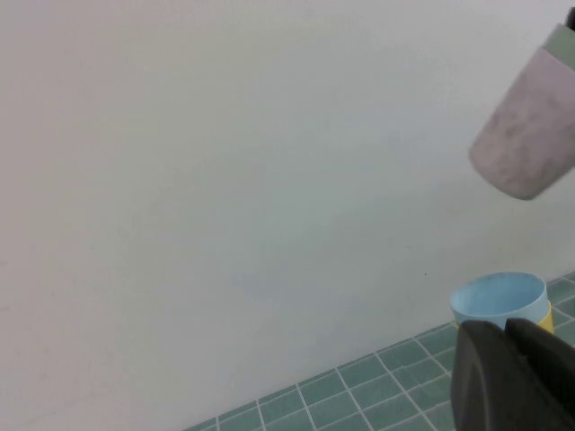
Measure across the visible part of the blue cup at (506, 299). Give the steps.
True size ≈ 8.3 cm
Endpoints: (451, 296), (549, 303)
Size in the image = √((549 - 451)² + (303 - 296)²) = 98 px
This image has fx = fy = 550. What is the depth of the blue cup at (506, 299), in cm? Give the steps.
Distance from the camera = focal length × true size / size in the image = 550 × 8.3 / 98 = 46.6 cm
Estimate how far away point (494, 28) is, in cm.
60.0
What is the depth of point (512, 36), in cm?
60.6
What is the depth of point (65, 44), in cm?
52.3
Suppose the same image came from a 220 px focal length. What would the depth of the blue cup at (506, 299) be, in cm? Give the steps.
Distance from the camera = focal length × true size / size in the image = 220 × 8.3 / 98 = 18.6 cm
